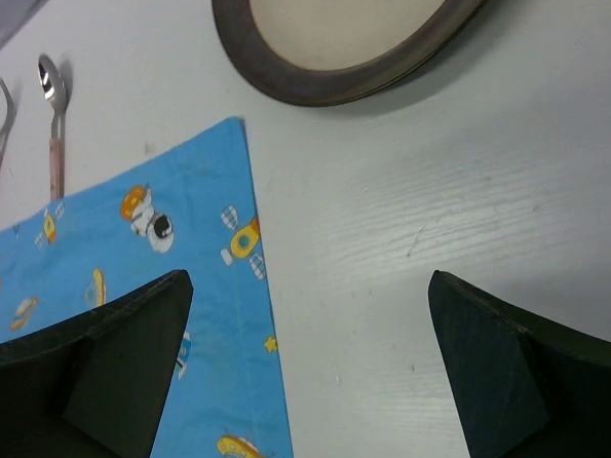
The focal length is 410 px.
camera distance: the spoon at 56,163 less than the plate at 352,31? Nope.
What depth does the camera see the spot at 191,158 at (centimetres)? Around 35.3 centimetres.
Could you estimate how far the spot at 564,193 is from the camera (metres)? Around 0.206 metres.
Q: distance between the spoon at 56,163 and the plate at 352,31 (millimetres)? Around 381 millimetres.
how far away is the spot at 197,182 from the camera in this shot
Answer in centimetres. Around 34.7 centimetres.
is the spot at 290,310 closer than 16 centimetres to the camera Nope.
